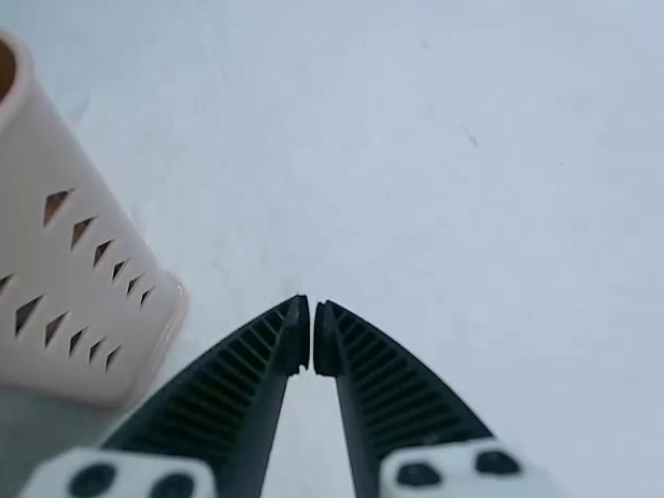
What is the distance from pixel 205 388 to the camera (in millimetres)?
99

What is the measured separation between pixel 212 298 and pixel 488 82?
0.749 feet

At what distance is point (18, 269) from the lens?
121 millimetres

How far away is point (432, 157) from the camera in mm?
298

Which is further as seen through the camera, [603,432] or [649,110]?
[649,110]

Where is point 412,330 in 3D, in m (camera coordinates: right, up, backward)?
(0.042, -0.043, -0.253)

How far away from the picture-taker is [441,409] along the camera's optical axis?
0.09 metres

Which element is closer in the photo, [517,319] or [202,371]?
[202,371]

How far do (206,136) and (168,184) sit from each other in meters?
0.04

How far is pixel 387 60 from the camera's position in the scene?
1.080ft

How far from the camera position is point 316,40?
33.3cm

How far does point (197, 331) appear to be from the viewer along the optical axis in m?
0.25

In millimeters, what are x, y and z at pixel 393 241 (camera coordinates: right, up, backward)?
(35, 4, -274)

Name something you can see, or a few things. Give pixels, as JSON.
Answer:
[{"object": "basket", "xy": [62, 274]}]

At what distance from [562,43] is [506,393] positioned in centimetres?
25.3

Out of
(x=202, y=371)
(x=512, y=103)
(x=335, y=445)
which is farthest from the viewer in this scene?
(x=512, y=103)

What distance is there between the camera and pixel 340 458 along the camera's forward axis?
226 millimetres

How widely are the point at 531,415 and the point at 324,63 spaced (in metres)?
0.25
